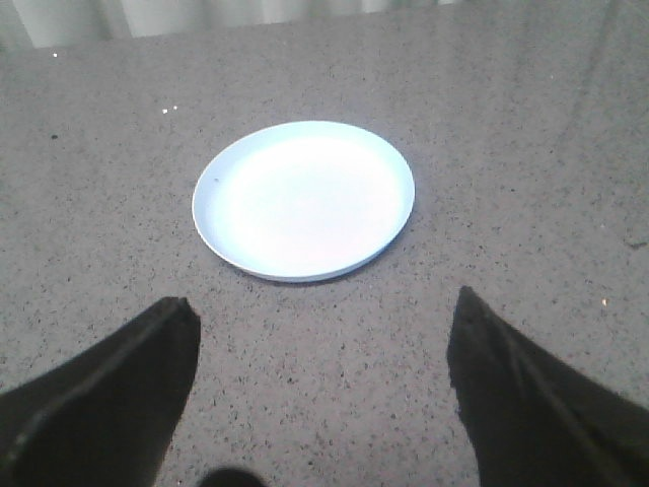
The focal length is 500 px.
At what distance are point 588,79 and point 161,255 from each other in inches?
18.05

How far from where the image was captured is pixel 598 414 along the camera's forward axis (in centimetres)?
7.1

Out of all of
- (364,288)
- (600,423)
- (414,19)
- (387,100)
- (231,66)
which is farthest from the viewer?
(414,19)

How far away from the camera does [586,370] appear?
1.016 feet

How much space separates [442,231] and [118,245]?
0.868ft

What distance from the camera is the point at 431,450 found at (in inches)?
11.23

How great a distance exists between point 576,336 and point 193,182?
33.4cm

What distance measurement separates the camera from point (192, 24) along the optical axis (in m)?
0.676

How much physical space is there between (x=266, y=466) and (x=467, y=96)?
399mm

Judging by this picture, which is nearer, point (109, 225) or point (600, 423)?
point (600, 423)

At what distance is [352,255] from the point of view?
38.6 cm

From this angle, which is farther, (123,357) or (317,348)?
(317,348)

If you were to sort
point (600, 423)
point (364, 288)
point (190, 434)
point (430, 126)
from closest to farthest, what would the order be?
point (600, 423) → point (190, 434) → point (364, 288) → point (430, 126)

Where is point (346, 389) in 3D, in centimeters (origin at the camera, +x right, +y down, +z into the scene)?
(1.3, 10.6, 31.3)

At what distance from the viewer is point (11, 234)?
429 millimetres

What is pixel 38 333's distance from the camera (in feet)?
1.175

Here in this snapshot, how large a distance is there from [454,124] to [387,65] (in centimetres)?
13.1

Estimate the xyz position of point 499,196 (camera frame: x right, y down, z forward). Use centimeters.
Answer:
(14.5, -2.1, 41.7)

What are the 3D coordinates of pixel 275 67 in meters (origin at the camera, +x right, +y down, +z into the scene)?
(-0.059, -0.182, 0.590)

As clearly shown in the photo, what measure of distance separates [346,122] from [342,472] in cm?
33.0

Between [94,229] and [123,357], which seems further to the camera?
[94,229]

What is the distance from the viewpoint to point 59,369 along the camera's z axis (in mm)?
80

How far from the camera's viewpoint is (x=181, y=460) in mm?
292
